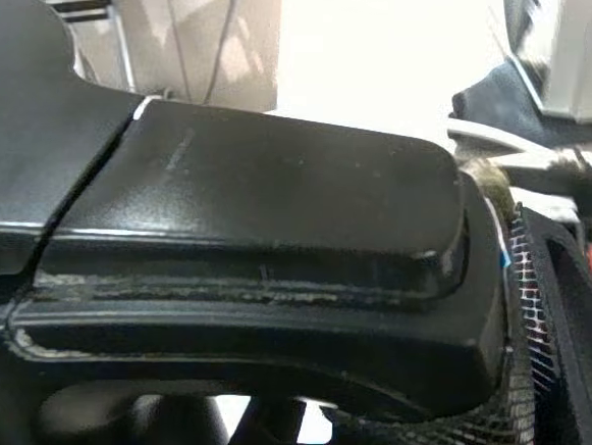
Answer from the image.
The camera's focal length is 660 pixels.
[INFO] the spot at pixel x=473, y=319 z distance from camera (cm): 6.7
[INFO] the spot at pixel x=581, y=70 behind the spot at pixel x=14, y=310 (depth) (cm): 43.9
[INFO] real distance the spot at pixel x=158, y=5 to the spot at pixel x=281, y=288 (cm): 161.8
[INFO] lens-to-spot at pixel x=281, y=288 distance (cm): 6.8
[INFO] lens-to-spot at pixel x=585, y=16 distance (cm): 48.0
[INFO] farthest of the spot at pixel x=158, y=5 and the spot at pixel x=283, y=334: spot at pixel x=158, y=5
